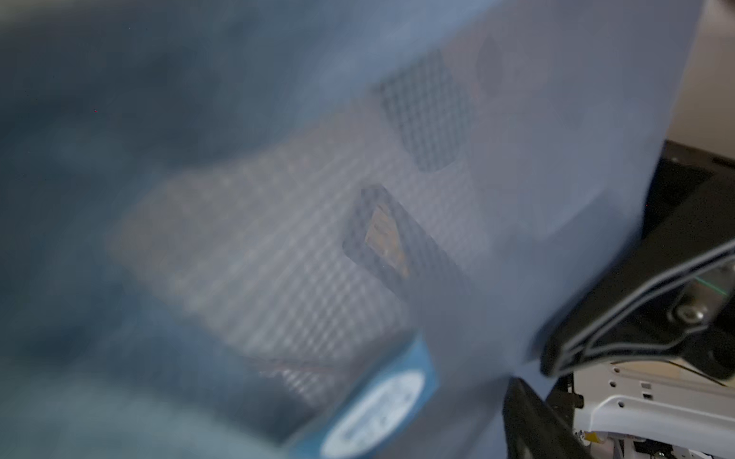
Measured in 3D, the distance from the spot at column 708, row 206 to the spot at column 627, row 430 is 32.9 centimetres.
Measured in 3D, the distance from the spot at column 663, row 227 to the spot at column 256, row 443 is 13.0 centimetres.
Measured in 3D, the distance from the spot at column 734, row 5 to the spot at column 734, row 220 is 6.0 centimetres.
